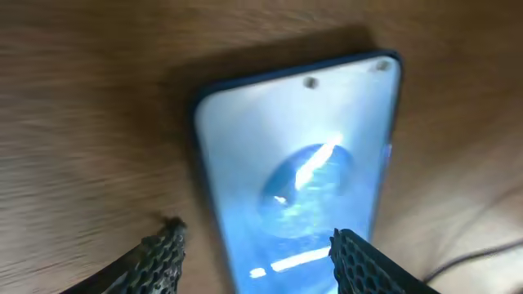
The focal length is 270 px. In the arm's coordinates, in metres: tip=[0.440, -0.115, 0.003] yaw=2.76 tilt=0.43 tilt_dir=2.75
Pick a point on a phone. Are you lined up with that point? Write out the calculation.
Phone: at (292, 123)
Where the gripper would land: (251, 228)
Offset right in the picture ≈ 0.013 m
Offset up in the picture ≈ 0.042 m
Picture right, in the arm's axes = (cos(yaw), sin(yaw)) = (cos(2.76), sin(2.76)) = (-0.928, 0.372)
Picture up, in the arm's axes = (-sin(yaw), cos(yaw)) = (-0.372, -0.928)
Move = offset right * picture right + offset up * picture up = 0.013 * (-0.928, 0.372) + 0.042 * (-0.372, -0.928) = (-0.028, -0.034) m
New position = tip + move = (0.440, -0.115) + (-0.028, -0.034) = (0.412, -0.149) m
Distance to move = sqrt((-0.028)^2 + (-0.034)^2) = 0.044 m
Lined up (within 0.02 m)? 0.044 >= 0.02, so no
